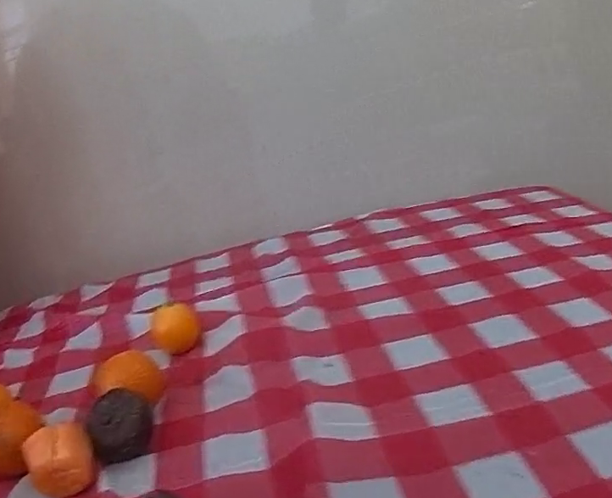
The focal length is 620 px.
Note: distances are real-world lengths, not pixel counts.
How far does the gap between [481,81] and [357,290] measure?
31.6 centimetres

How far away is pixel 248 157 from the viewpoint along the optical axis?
2.018 ft

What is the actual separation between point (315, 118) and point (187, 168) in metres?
0.133

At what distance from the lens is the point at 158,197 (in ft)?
1.992

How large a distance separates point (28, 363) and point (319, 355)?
227mm

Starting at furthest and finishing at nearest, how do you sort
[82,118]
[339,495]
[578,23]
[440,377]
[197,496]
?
[578,23] → [82,118] → [440,377] → [197,496] → [339,495]

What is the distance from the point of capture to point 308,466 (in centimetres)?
25.7

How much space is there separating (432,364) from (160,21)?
415 mm

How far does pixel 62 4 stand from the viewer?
54.3 cm

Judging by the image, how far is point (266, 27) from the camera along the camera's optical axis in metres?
0.587

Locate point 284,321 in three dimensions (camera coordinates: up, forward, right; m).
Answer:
(-0.047, 0.410, -0.014)

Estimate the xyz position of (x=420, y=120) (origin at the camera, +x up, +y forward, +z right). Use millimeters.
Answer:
(134, 636, 117)

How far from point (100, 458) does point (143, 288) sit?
0.266 metres

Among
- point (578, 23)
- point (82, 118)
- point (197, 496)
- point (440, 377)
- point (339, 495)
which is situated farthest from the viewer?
point (578, 23)

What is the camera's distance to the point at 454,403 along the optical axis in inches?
11.76

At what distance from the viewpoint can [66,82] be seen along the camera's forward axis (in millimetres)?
563

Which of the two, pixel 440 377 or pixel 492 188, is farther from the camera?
pixel 492 188

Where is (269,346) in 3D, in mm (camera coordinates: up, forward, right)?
(-58, 376, -22)

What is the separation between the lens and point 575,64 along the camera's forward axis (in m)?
0.648

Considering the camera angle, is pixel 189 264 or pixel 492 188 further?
pixel 492 188

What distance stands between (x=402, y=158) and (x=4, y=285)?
1.393ft

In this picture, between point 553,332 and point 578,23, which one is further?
point 578,23

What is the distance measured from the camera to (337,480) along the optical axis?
24.8 cm
